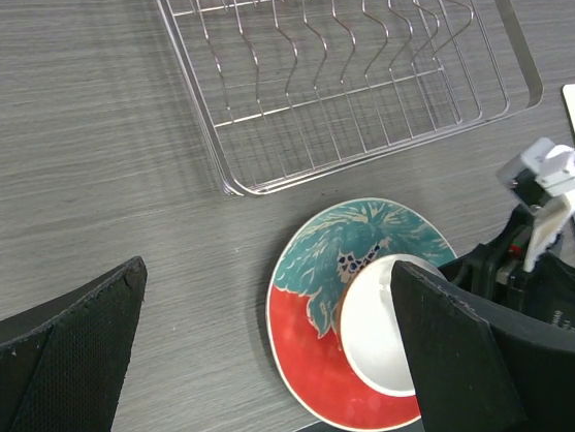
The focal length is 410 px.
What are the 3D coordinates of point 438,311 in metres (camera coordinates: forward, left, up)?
(0.109, -0.041, -0.026)

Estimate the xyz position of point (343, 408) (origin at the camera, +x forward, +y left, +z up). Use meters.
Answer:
(0.358, -0.050, -0.172)

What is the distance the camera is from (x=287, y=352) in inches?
13.89

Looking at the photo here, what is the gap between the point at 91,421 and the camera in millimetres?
103

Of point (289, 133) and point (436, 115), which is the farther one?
point (436, 115)

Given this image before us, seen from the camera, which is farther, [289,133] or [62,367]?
[289,133]

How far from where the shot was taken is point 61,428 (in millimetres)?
88

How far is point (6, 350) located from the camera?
7.1cm

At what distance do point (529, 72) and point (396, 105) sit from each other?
0.128 m

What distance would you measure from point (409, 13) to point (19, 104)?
0.421 meters

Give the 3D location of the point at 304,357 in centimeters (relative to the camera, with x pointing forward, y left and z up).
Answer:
(36.2, -1.5, -12.6)

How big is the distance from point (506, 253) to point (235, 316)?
22.5 centimetres

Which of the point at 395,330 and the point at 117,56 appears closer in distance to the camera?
the point at 395,330

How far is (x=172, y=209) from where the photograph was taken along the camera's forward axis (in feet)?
1.186

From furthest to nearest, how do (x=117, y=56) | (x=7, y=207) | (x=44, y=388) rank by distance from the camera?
(x=117, y=56) → (x=7, y=207) → (x=44, y=388)

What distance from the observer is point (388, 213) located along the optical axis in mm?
404

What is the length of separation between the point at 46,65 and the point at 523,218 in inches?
15.93

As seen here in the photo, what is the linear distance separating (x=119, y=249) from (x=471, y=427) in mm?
313

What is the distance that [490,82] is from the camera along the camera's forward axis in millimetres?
501

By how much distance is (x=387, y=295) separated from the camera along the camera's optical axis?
1.112 feet

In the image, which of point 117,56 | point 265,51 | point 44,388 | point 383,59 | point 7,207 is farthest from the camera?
point 383,59

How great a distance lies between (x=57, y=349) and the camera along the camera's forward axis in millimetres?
87

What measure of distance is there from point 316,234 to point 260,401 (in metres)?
0.159
